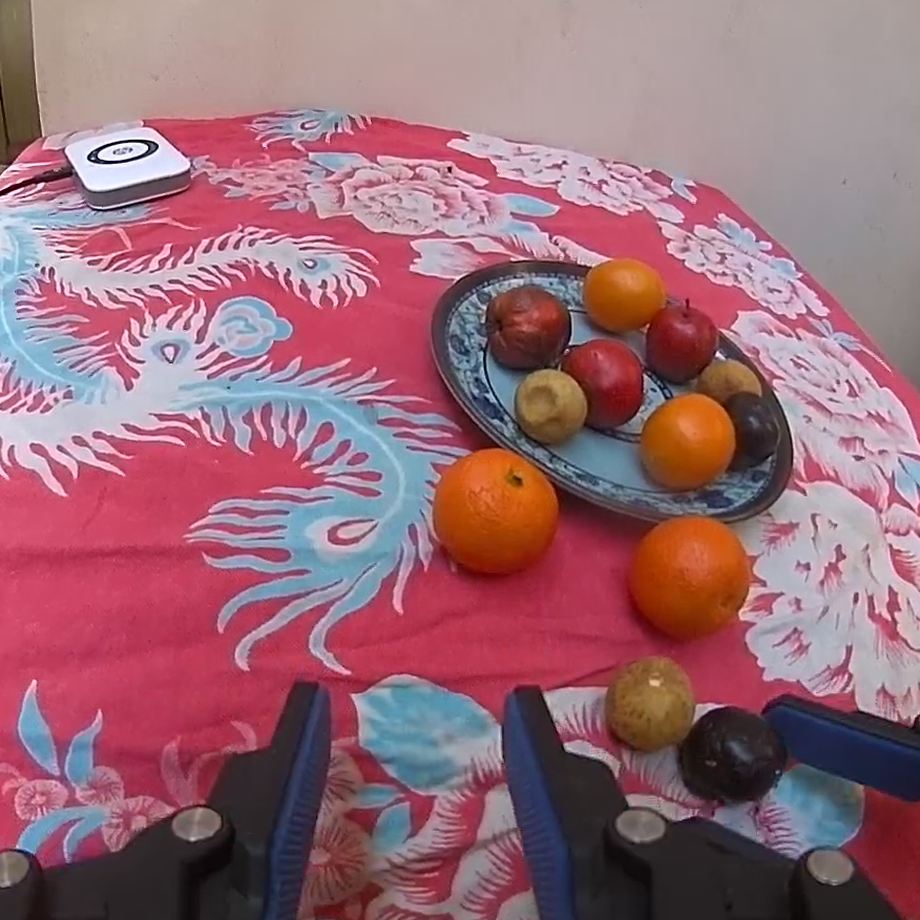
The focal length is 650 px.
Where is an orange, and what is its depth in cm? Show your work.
Position in the image: (493, 504)
Edges: (432, 511), (557, 511)
Size in the image = 557 - 432 = 125 px
Actual size: about 3.3 cm
Distance from the camera = focal length * actual size / size in the image = 650 * 3.3 / 125 = 17.2 cm
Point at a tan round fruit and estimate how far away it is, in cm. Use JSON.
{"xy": [650, 698], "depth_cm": 14.2}
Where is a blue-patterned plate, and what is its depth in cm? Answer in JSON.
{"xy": [598, 466], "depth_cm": 21.0}
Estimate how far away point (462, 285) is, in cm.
24.4
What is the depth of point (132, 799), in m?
0.128
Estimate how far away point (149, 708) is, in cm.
14.1
